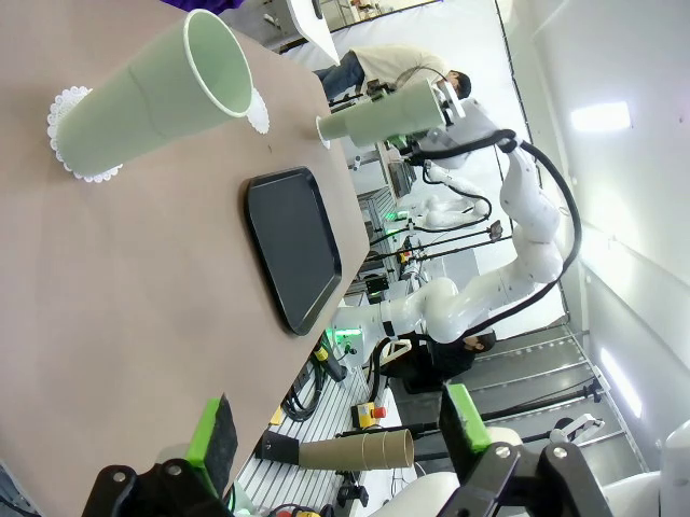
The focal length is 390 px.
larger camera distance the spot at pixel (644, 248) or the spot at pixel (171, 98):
spot at pixel (644, 248)
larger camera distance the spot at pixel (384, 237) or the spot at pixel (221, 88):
spot at pixel (384, 237)
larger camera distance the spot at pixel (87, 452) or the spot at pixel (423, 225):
spot at pixel (423, 225)
